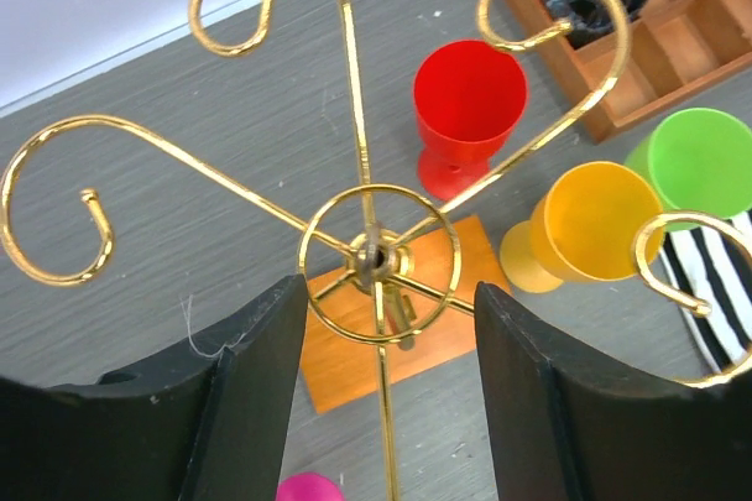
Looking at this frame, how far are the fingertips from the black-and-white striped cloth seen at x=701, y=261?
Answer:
The gap is 44.3 cm.
